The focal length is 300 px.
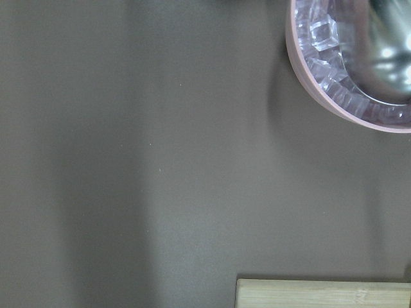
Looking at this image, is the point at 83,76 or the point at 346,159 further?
the point at 346,159

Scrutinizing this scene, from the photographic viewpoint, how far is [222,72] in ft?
1.10

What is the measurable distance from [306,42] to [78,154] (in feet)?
0.87

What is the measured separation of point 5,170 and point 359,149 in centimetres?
40.5

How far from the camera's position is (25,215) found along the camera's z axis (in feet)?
1.09

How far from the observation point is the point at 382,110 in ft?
0.90

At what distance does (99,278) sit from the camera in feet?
1.12

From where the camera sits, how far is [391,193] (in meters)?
0.35

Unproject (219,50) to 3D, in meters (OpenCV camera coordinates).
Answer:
(0.015, -0.114, 0.333)

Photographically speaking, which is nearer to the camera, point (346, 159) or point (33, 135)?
point (33, 135)

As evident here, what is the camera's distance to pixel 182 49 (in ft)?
1.08

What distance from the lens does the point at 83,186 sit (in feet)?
1.10

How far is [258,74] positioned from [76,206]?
25.5 cm

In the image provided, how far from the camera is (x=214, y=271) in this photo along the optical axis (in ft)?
1.15

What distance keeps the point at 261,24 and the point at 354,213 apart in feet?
0.81

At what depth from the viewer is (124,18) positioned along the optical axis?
1.066 ft

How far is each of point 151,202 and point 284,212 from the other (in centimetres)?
15.5

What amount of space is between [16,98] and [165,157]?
174mm

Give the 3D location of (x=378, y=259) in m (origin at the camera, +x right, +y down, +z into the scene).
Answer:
(0.209, 0.129, 0.359)

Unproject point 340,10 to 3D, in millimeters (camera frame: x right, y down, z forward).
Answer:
(129, -136, 284)
